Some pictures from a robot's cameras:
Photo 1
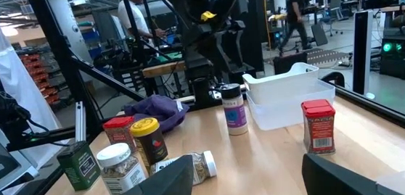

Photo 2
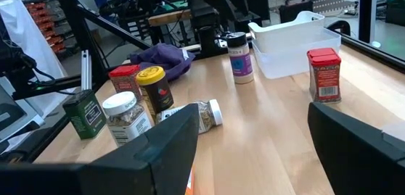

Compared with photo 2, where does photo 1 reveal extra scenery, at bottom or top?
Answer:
top
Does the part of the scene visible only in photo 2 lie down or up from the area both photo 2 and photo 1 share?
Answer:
down
